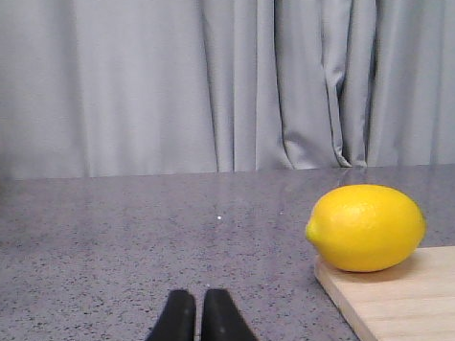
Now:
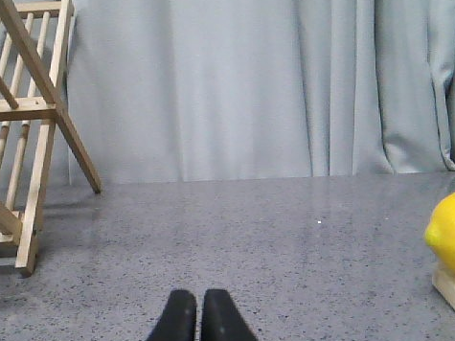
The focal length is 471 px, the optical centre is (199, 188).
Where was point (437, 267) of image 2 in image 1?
[318, 260]
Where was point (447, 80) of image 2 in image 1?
[339, 82]
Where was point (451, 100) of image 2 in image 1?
[343, 100]
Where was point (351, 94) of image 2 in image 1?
[253, 92]
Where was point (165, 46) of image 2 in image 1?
[67, 36]
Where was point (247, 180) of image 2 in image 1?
[155, 176]
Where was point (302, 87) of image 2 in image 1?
[207, 84]
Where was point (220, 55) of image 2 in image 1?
[126, 48]
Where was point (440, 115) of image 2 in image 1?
[333, 115]
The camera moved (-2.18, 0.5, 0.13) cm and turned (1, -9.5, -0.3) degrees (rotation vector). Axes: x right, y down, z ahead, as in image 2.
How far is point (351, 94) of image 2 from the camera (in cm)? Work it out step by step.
Match in image 1: (253, 92)
Lens distortion: small
Corrected for the turn = (253, 92) rotated by (-1, 9.5, 0.3) degrees = (335, 98)
Parallax in x = 335 − 351 = -16 px
Pixels from centre = 335 − 199 = 136 px
Depth = (focal length × move right − pixels from centre × move ahead) ÷ parallax = (471 × (-2.18) − 136 × 0.13) ÷ (-16) = (-1026.78 − 17.68) ÷ (-16) = -1044.46 ÷ (-16) = 65.3 cm
